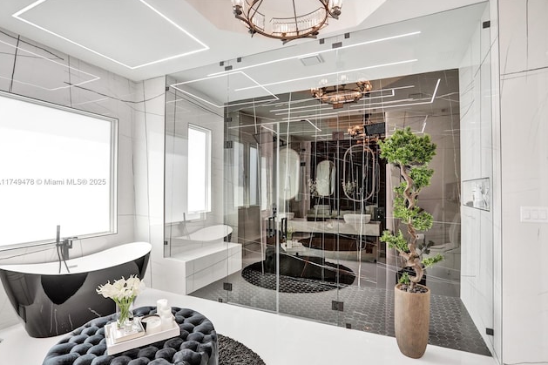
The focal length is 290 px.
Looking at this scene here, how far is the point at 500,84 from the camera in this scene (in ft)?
7.86

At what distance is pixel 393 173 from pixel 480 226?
0.89m

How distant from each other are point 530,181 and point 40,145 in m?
5.03

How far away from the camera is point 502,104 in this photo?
2.39 meters

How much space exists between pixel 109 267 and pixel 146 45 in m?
2.59

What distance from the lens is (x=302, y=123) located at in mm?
3391

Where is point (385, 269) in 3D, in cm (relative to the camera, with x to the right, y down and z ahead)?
(117, 92, 307)

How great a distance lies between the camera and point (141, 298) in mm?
3972

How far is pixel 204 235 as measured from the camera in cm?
411

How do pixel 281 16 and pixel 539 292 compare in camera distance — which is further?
pixel 281 16

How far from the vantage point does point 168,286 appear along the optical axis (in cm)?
424

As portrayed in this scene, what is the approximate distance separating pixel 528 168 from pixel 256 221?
8.85 ft

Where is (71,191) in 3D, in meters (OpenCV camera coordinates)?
(-2.71, 0.12, 3.90)

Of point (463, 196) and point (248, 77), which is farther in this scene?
point (248, 77)

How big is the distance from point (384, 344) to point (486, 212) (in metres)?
1.54

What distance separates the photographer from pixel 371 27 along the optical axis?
305 cm

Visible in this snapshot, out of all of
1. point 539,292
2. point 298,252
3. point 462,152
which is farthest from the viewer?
point 298,252

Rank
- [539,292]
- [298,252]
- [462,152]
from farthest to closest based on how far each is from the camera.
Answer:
[298,252] > [462,152] > [539,292]

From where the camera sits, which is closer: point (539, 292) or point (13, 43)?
point (539, 292)

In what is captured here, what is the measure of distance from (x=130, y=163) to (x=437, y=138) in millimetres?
4236

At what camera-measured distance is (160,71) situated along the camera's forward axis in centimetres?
425

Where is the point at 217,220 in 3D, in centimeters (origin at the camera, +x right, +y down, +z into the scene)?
(-77, 52, 398)

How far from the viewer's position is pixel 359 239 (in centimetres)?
316
